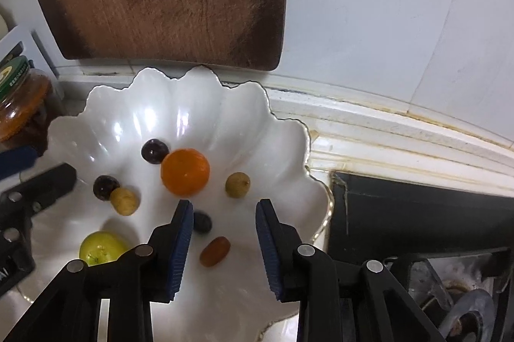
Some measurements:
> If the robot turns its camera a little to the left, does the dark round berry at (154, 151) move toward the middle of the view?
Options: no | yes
yes
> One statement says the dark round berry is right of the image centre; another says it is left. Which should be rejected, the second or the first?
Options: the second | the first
the first
